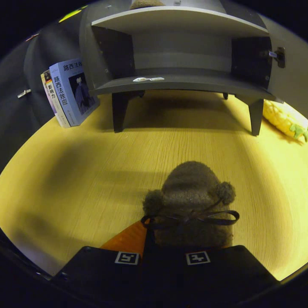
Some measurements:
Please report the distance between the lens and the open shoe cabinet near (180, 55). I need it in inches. Around 13.9 in
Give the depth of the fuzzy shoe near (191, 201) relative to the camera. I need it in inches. Around 4.4 in
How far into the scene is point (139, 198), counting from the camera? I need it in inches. Around 7.8 in
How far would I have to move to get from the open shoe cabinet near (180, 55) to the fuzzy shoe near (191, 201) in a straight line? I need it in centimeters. Around 49.3 cm
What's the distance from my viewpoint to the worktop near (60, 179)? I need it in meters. Around 0.230 m
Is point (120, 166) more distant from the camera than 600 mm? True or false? False
